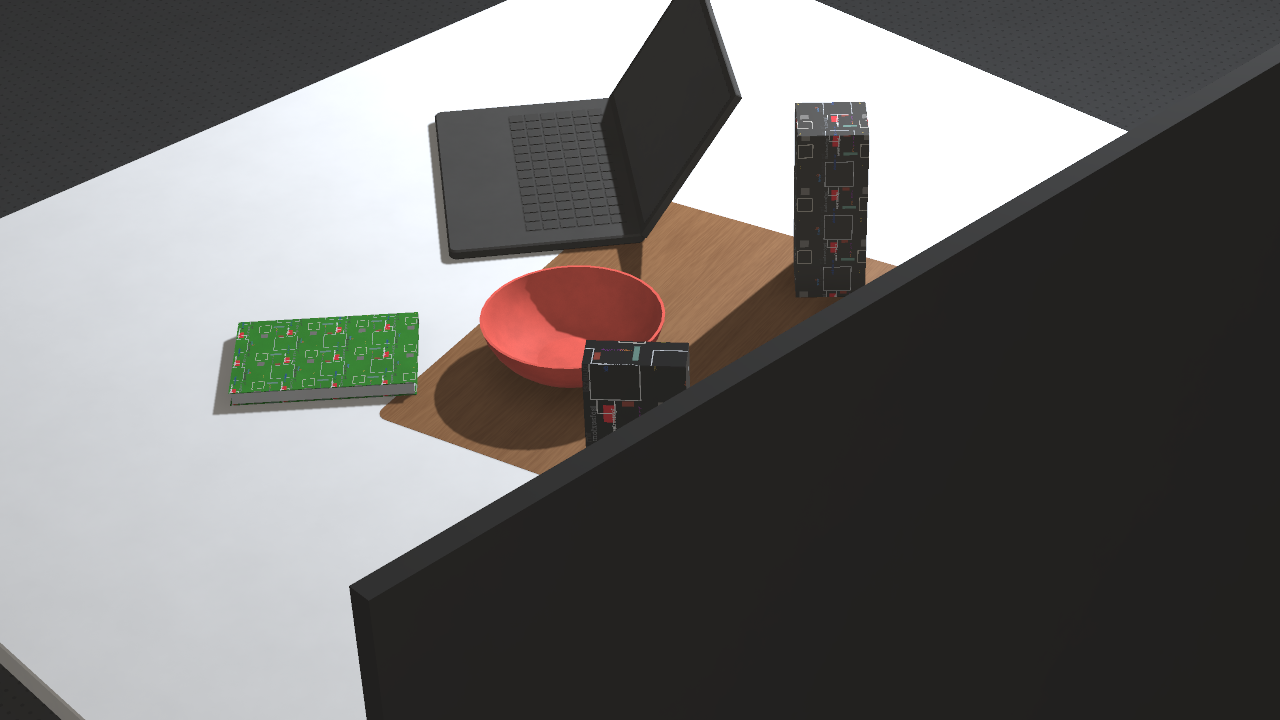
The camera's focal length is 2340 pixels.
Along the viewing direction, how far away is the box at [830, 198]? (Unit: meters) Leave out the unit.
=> 2.41
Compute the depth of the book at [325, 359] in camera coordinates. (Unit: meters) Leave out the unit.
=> 2.39
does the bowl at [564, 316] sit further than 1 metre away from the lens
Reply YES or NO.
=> YES
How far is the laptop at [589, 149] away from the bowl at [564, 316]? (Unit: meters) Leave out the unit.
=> 0.35
